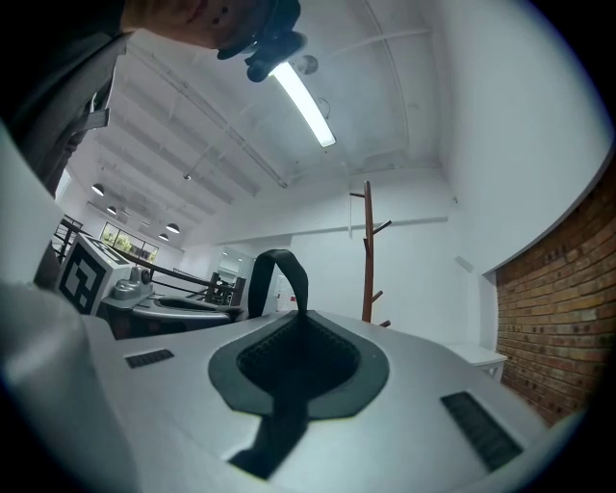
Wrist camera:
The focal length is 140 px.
Q1. Check: the spot at 197,127 nearer than 1.2 m to camera? Write 1 for yes and 0 for no.
A1. 0

Q2. Check: the spot at 363,271 nearer than 3 m to camera? Write 1 for yes and 0 for no.
A2. 1

Q3. Check: the spot at 276,150 nearer than 2 m to camera? Write 1 for yes and 0 for no.
A3. 0

Q4. Check: the spot at 281,132 nearer than 3 m to camera? Write 1 for yes and 0 for no.
A4. 1

Q5. Check: the spot at 434,238 nearer than 0.7 m to camera? Write 1 for yes and 0 for no.
A5. 0

